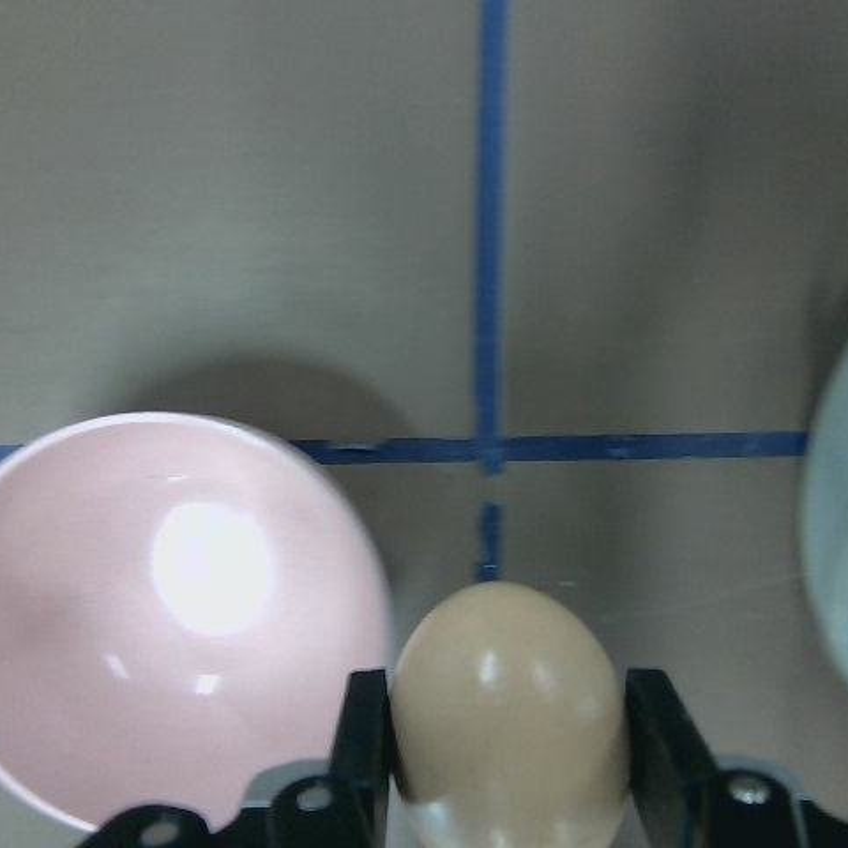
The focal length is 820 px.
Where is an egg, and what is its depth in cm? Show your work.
Position in the image: (504, 702)
Edge pixels: (393, 714), (624, 714)
Span in pixels = 624 - 393 = 231 px
Real span ≈ 4.0 cm
Depth = focal length × real span / span in pixels = 820 × 4.0 / 231 = 14.2 cm
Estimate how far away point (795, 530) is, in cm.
32.9
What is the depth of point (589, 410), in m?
0.321
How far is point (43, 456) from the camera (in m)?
0.256
